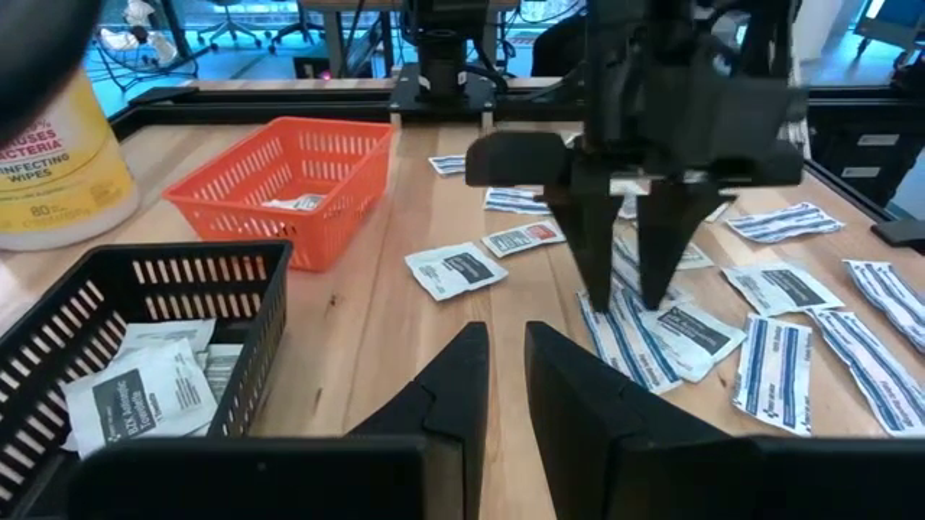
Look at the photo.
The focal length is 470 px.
Operator: Going to the white strip packet located at (772, 376) after the small white packet located at (454, 269), would the gripper head right or left?
Robot: Right
Operator: Splitting the image down the middle, would the left piece hold less or more of the basket located at (304, 156) than the right piece?
Robot: More
Operator: From the camera's view, which way should the white strip packet located at (772, 376) not be slid if it is meant to get closer to the small white packet located at (454, 269) sideways: left or right?
Robot: Right
Operator: If the frame stays fixed, which way must the picture move to put the basket located at (304, 156) in the centre, left or right?
Robot: Right
